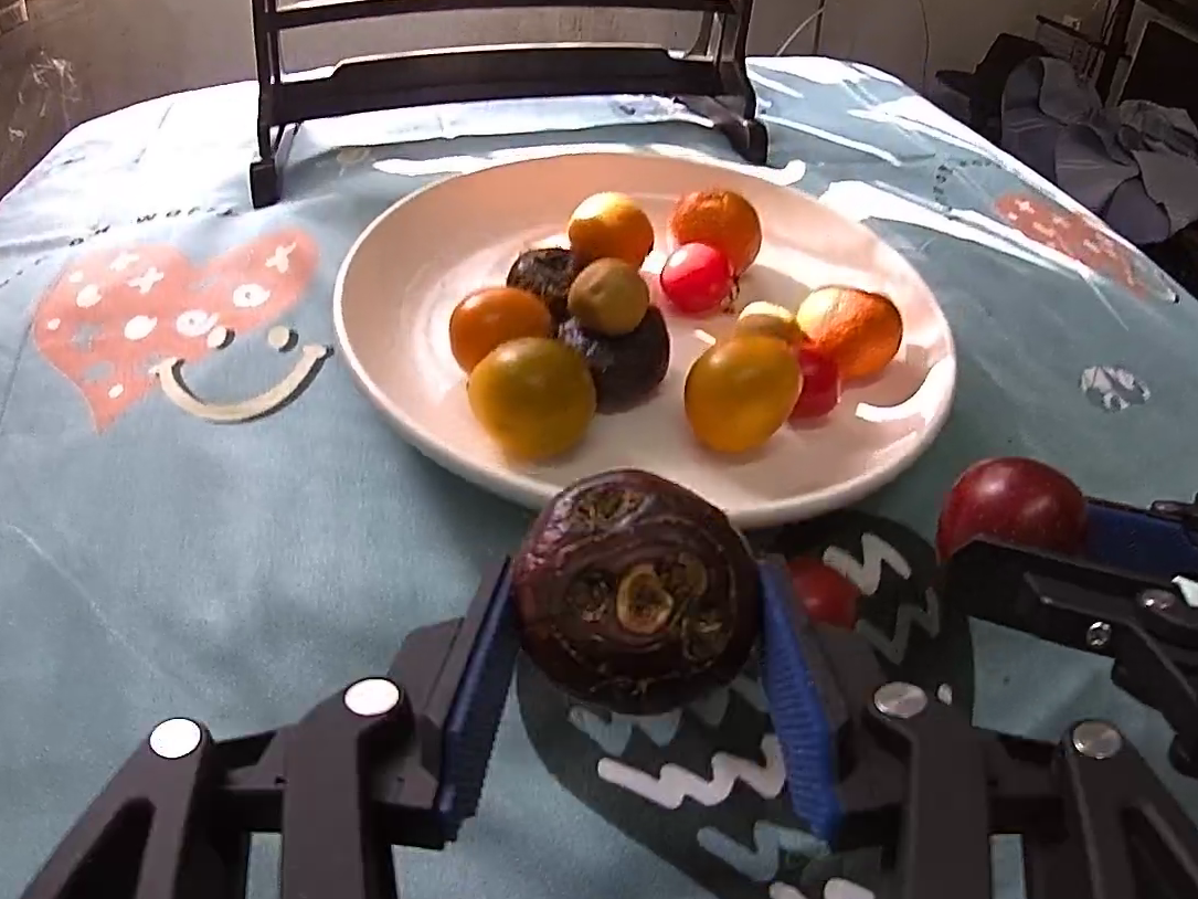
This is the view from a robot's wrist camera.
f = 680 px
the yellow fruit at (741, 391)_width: 0.04m
